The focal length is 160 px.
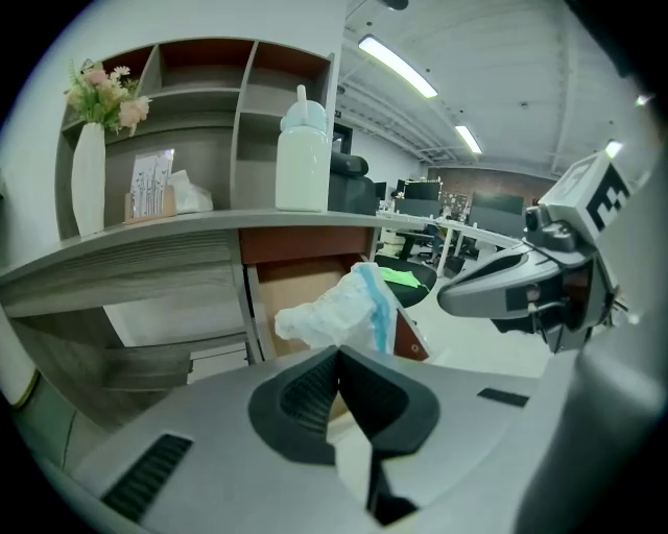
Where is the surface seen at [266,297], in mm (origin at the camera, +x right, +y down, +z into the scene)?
(-100, 45, 222)

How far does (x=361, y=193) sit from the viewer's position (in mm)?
986

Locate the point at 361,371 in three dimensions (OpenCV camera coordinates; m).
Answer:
(0.016, 0.059, 0.078)

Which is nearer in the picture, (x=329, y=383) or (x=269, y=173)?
(x=329, y=383)

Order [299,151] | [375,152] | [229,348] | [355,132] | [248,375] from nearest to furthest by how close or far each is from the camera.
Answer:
1. [248,375]
2. [299,151]
3. [229,348]
4. [355,132]
5. [375,152]

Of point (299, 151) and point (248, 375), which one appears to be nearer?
point (248, 375)

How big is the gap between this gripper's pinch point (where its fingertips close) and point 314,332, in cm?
2.3

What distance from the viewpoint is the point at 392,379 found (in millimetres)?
60

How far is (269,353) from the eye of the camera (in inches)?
5.00

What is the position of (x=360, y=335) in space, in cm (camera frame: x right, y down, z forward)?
(2.1, 5.2, 11.4)

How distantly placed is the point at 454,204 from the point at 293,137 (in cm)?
237.1

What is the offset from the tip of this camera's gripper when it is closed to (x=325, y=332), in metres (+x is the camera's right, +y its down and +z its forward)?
(-0.014, -0.006, 0.000)

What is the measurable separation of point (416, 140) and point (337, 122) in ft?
6.708

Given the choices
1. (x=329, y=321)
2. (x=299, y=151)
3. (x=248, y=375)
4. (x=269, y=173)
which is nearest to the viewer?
(x=248, y=375)

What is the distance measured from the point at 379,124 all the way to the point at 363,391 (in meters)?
4.319

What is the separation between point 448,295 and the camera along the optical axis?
12.0 centimetres

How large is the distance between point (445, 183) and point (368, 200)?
4.695m

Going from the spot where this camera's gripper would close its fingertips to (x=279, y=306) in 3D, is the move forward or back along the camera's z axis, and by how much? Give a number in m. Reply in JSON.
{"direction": "forward", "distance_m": 0.111}

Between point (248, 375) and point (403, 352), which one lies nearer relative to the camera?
point (248, 375)

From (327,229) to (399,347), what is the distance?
0.687ft

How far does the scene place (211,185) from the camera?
0.384 meters

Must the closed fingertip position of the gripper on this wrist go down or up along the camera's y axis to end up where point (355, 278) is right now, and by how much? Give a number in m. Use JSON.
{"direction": "up", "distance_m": 0.044}

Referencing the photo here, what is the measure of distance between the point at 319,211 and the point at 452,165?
18.319 ft

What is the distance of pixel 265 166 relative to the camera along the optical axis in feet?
1.485

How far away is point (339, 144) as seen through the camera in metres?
2.965

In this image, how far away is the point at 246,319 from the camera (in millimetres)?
189

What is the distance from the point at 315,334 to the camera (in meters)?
0.112
